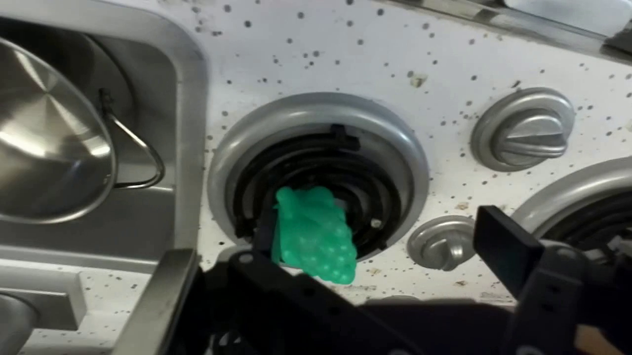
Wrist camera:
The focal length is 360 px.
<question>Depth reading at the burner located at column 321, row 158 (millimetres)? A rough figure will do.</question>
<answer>189 mm</answer>
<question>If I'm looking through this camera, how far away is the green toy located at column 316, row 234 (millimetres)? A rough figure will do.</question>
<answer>177 mm</answer>
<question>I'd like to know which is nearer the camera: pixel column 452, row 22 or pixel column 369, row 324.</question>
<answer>pixel column 369, row 324</answer>
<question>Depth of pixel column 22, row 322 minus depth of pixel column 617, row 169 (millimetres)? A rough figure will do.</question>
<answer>41 mm</answer>
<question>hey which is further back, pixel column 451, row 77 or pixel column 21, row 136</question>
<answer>pixel column 21, row 136</answer>
